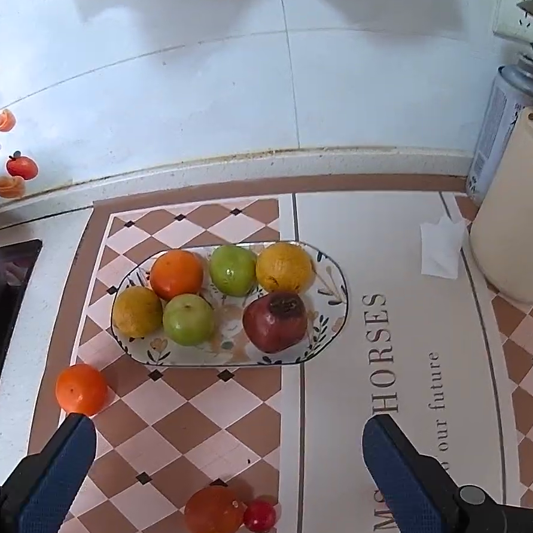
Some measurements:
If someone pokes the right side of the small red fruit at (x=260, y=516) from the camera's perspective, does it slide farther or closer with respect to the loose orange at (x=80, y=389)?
closer
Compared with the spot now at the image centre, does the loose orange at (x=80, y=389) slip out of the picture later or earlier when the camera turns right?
earlier
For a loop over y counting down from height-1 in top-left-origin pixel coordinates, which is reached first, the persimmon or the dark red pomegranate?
the persimmon
